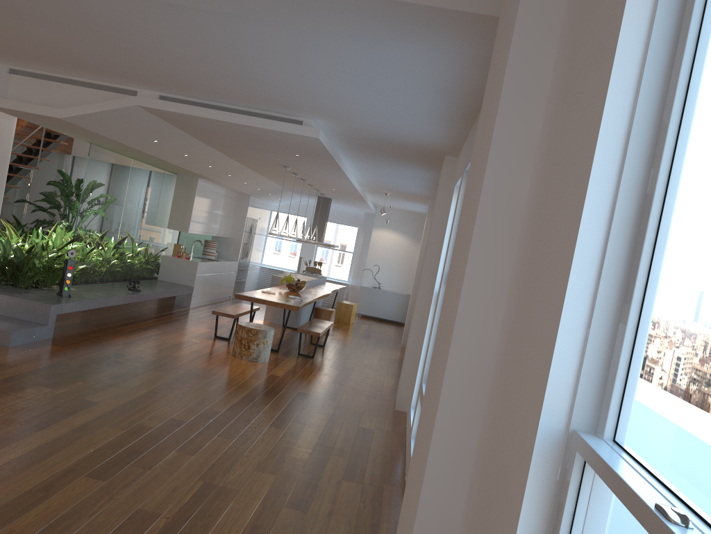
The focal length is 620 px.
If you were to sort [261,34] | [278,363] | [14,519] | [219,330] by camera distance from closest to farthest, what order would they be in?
1. [14,519]
2. [261,34]
3. [278,363]
4. [219,330]

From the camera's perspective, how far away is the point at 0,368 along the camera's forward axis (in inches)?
206

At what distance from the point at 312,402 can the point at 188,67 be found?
3.30 metres

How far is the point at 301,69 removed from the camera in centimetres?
421

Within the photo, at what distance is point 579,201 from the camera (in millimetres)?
1134

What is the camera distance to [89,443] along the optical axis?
4.02 metres

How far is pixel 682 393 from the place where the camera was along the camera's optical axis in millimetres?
848

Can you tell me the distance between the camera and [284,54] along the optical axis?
12.9 feet

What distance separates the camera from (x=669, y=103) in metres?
1.06

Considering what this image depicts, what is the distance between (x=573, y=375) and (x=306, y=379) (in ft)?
20.1

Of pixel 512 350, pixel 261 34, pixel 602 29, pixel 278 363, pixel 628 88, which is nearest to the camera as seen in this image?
pixel 628 88

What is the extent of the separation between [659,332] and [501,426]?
565 millimetres

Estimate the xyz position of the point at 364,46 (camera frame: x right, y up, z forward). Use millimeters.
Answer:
(49, 1241, 3476)

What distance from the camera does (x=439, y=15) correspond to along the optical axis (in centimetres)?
263

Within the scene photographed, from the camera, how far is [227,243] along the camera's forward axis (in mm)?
13346

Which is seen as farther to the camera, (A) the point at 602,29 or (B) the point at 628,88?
(A) the point at 602,29

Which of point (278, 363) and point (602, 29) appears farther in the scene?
point (278, 363)

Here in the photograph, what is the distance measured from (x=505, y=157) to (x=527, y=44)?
32cm

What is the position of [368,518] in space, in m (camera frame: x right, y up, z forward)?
(0.08, -1.52, 3.72)

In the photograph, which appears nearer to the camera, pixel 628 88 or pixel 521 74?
pixel 628 88

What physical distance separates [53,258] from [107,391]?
3.45 m

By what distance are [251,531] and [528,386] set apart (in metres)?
2.50

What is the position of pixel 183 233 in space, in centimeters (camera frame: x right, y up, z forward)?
(-328, 63, 1174)
